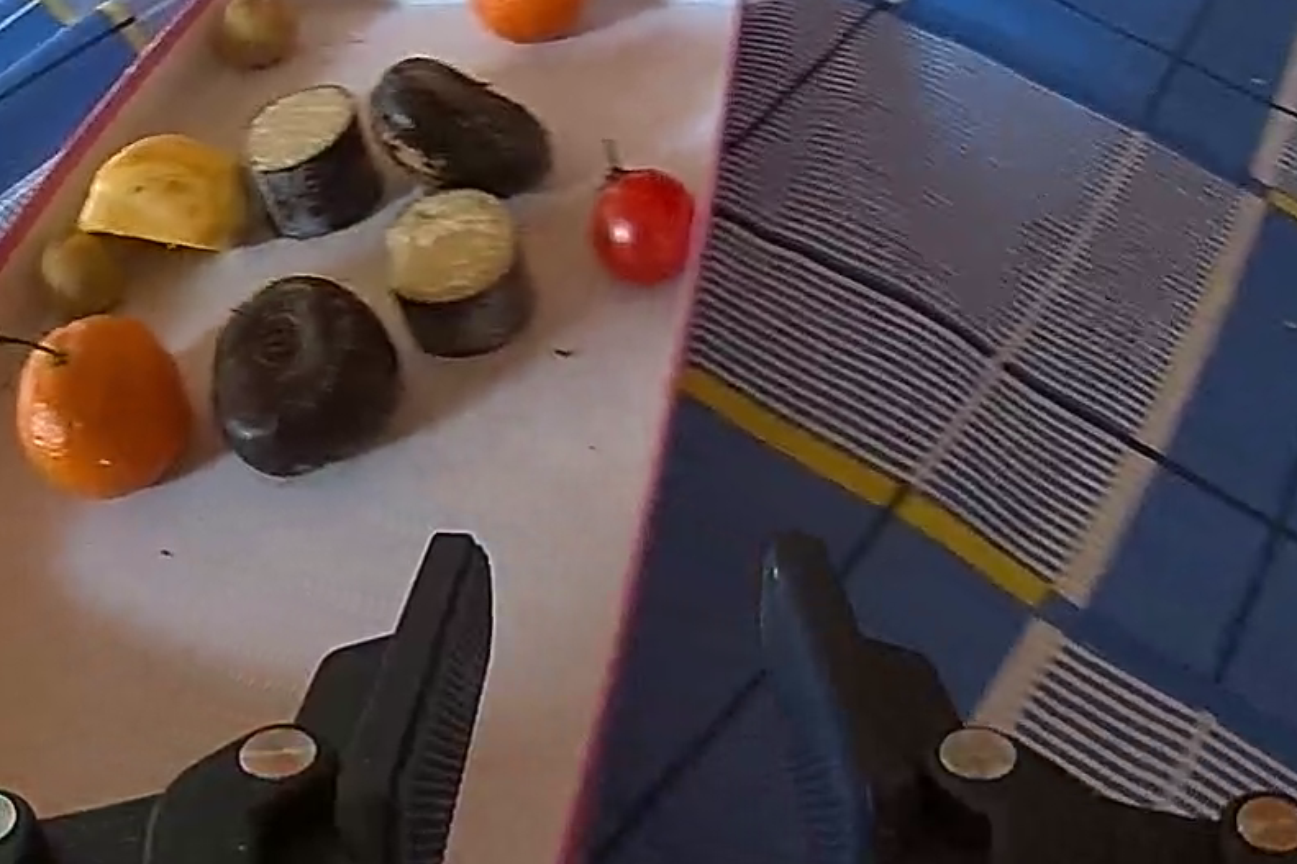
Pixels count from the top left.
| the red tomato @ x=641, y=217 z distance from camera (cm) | 22.7 |
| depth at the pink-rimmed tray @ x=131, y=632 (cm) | 18.6 |
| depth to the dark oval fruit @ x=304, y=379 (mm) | 199 |
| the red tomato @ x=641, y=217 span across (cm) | 2.3 |
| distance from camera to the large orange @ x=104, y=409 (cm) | 19.3 |
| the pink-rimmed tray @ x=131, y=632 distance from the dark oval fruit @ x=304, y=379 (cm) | 6.7 |
